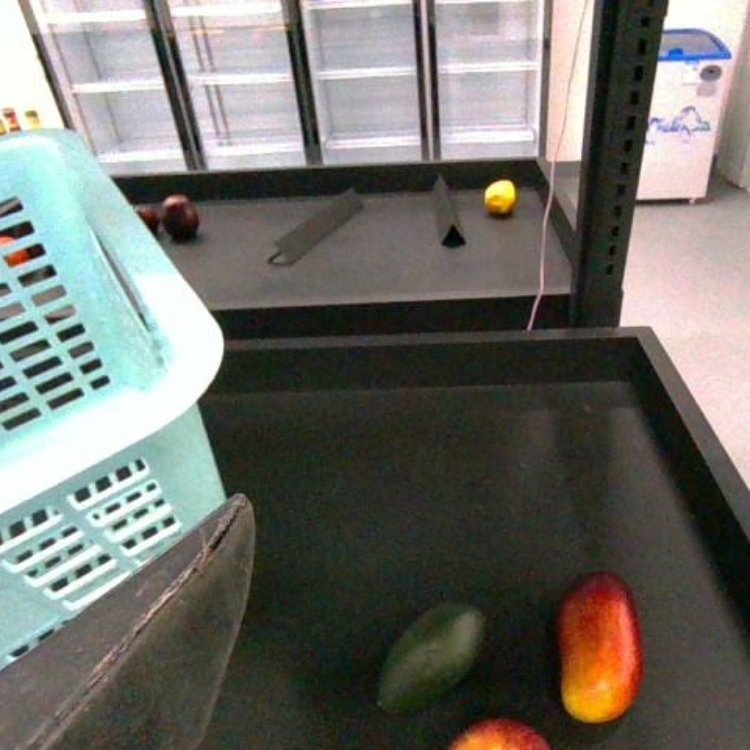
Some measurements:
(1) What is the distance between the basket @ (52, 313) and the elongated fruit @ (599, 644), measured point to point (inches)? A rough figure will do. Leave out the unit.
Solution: 18
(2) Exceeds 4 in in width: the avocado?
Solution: no
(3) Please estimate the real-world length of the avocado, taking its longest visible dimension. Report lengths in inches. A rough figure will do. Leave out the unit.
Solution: 4
